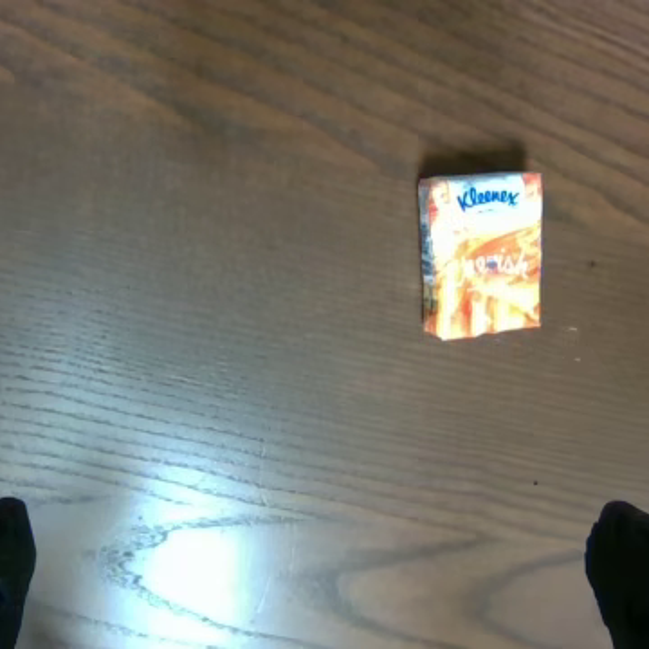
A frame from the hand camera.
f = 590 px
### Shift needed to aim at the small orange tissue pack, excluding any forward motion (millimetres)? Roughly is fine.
78 millimetres to the right and 4 millimetres up

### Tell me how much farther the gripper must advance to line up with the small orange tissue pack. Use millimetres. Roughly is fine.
187 millimetres

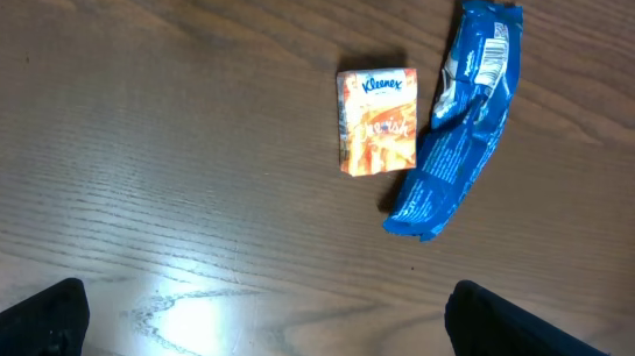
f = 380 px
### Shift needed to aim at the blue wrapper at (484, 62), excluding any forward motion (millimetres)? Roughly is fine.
159 millimetres to the right and 21 millimetres up

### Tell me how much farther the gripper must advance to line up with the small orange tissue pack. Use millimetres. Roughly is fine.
186 millimetres

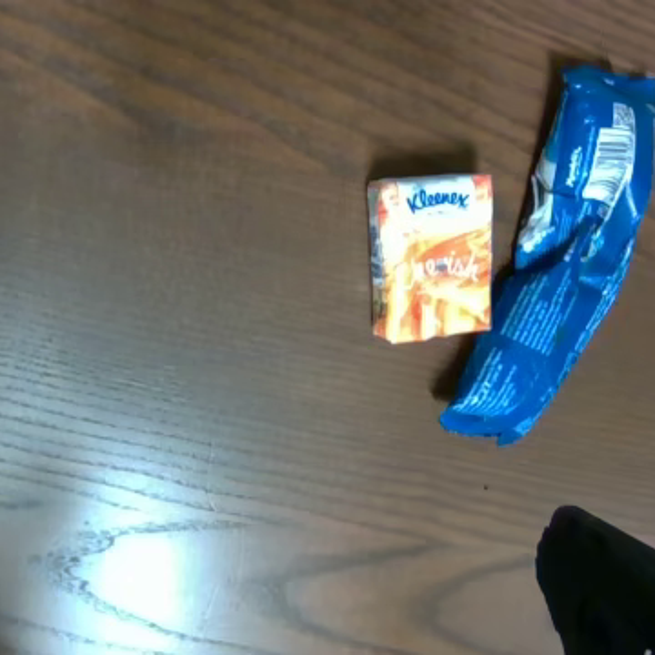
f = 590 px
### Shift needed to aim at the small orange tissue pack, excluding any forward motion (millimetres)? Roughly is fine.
78 millimetres to the right and 4 millimetres up

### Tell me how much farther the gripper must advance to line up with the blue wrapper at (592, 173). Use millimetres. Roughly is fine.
207 millimetres

